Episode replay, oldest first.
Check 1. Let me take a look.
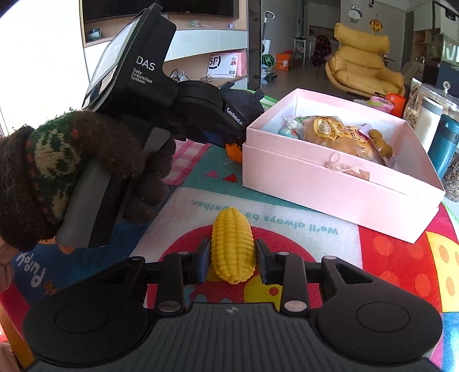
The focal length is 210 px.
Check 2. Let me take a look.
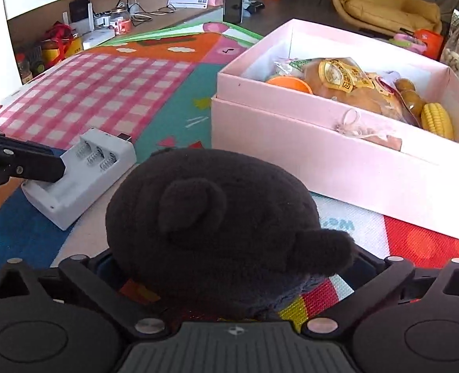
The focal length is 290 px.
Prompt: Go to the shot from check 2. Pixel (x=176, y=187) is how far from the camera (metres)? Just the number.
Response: 0.097

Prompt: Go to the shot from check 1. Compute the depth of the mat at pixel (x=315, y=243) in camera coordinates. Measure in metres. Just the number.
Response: 0.172

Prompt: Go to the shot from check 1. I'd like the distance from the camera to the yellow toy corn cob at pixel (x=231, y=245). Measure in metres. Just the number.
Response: 0.122

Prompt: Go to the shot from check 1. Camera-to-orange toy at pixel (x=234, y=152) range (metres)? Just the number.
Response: 0.242

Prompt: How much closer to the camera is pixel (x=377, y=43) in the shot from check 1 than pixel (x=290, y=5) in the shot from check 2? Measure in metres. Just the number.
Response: 1.728

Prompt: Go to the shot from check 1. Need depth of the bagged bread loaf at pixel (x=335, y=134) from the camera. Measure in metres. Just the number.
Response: 0.205

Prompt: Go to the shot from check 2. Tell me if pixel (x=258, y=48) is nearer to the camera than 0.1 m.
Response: No

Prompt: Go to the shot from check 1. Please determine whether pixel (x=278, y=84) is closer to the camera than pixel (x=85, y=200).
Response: No

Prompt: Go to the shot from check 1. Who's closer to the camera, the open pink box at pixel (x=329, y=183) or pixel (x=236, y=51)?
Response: open pink box at pixel (x=329, y=183)

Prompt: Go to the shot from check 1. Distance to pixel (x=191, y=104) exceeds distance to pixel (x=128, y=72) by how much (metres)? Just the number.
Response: 0.039

